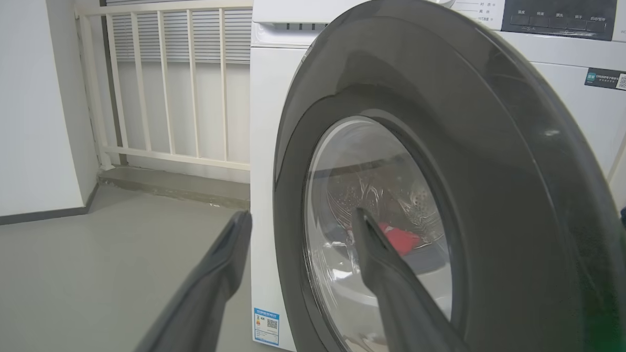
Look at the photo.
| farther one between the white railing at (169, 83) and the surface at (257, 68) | The white railing at (169, 83) |
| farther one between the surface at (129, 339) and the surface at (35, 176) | The surface at (35, 176) |
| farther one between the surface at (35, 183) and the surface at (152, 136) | The surface at (152, 136) |
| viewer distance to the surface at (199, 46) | 135 centimeters |
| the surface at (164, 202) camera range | 148 centimeters |
